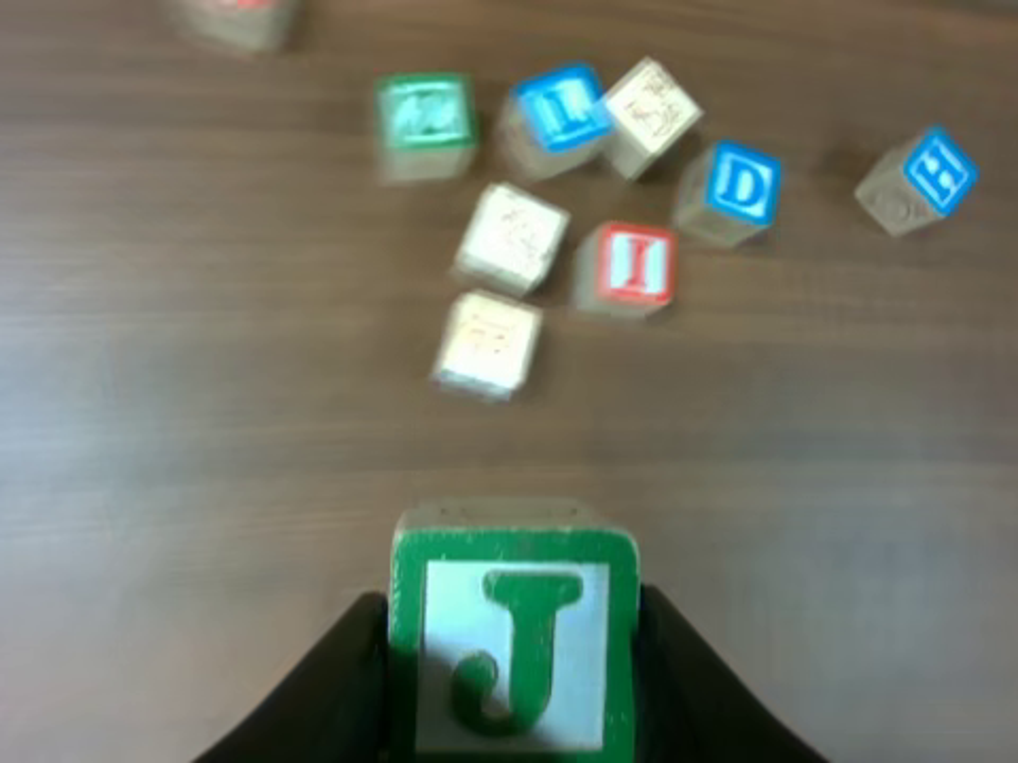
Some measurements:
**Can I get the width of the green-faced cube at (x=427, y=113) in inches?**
1.5 inches

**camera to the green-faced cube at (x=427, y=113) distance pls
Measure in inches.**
10.5 inches

